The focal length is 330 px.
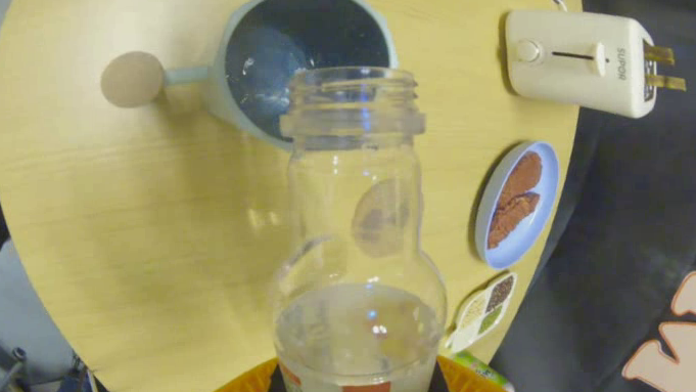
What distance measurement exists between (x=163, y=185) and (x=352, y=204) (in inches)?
7.36

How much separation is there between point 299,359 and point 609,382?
90.8 cm

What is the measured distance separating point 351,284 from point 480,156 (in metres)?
0.35

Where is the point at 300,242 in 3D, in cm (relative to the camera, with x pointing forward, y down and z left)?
(9.6, 1.5, 1.4)

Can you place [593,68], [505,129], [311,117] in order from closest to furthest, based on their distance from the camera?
[311,117] < [593,68] < [505,129]

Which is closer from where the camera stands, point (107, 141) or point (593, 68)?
point (107, 141)

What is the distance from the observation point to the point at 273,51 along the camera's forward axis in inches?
8.29

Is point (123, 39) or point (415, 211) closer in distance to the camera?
point (415, 211)

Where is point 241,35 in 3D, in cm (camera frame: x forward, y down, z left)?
(18.8, -12.2, 7.0)

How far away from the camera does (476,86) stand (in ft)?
1.14

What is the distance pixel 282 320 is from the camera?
0.10 metres

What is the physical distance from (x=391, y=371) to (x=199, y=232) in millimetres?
200

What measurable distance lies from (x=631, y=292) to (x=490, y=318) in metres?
0.39

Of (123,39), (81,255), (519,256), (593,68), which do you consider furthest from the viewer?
(519,256)

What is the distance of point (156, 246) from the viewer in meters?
0.23

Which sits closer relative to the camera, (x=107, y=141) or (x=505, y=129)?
(x=107, y=141)

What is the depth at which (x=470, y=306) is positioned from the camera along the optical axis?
47.0 centimetres

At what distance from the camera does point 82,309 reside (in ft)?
0.68

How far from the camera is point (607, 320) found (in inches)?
22.20

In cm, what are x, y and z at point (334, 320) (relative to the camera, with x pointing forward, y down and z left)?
(8.8, 4.0, 0.4)

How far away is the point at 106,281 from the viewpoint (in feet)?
0.70

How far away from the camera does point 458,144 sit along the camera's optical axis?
0.36m

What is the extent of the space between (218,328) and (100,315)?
0.380ft
